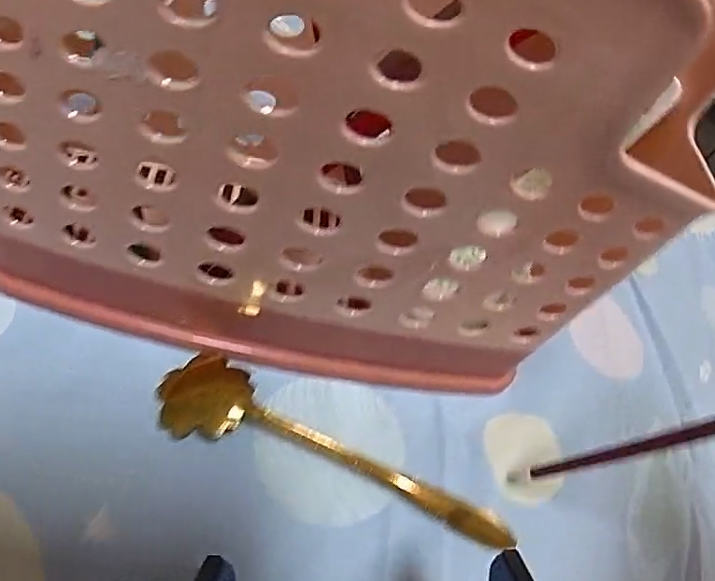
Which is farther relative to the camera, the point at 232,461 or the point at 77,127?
the point at 232,461

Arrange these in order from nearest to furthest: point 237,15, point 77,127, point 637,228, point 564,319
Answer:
point 237,15, point 77,127, point 637,228, point 564,319

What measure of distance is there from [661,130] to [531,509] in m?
0.128

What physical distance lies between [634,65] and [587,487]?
0.152 meters

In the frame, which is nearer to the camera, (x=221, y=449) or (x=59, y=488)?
(x=59, y=488)

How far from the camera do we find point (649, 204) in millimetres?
121

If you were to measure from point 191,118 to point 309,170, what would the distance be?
0.087 feet

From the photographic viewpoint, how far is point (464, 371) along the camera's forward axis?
0.186m

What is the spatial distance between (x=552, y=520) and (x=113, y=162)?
0.169m

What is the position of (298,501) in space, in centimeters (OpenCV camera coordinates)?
(-1.6, 5.7, 14.9)

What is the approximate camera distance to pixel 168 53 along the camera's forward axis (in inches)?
3.79

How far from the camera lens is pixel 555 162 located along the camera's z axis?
0.368ft

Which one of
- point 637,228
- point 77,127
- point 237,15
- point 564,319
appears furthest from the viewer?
point 564,319

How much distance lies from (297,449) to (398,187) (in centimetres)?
8.0

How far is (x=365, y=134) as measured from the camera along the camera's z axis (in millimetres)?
111

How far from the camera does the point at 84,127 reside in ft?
0.360

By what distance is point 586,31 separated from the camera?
0.086 m

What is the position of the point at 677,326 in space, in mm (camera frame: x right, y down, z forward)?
(166, 12, 268)

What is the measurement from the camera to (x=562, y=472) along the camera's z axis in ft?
0.605

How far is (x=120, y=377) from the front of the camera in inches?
5.98

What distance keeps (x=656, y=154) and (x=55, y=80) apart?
0.499 feet

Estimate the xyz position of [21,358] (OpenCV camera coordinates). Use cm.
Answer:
(-9.6, 1.5, 14.3)

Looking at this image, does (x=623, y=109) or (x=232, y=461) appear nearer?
(x=623, y=109)
